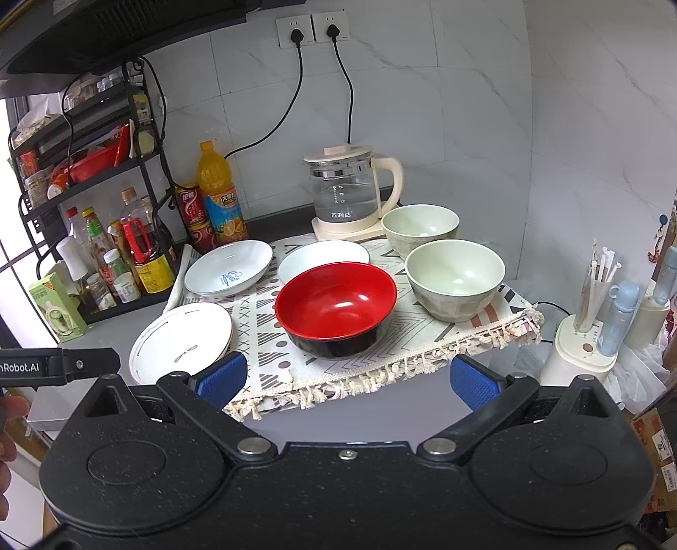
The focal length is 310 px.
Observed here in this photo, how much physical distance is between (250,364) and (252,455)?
40.6 centimetres

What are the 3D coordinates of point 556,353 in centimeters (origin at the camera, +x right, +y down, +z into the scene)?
(53.9, 19.5, 67.1)

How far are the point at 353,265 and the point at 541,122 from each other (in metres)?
0.89

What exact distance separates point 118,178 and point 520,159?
4.054ft

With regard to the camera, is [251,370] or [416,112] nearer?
[251,370]

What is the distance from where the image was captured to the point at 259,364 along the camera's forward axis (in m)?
0.43

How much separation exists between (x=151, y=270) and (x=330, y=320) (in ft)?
1.34

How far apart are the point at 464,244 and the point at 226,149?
0.58 meters

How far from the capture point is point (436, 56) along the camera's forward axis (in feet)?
2.23

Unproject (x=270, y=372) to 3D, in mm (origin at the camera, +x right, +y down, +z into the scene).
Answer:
(-107, 129, 414)

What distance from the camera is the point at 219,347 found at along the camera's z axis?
453mm

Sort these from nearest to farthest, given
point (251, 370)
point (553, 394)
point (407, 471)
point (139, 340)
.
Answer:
point (407, 471)
point (553, 394)
point (251, 370)
point (139, 340)

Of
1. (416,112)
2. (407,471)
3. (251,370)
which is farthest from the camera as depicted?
(416,112)

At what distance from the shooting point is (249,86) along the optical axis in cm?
61.5

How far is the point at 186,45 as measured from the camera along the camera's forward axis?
509 mm

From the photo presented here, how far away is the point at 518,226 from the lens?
1082mm

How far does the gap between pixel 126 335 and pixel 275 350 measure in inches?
14.18

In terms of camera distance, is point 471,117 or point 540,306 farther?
point 540,306

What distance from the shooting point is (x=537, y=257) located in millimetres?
1068

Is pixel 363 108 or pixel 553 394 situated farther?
pixel 363 108

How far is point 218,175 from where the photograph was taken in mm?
633

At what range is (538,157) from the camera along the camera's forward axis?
898 millimetres

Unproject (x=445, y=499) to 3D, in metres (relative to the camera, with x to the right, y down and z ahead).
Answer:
(0.016, 0.037, 0.041)
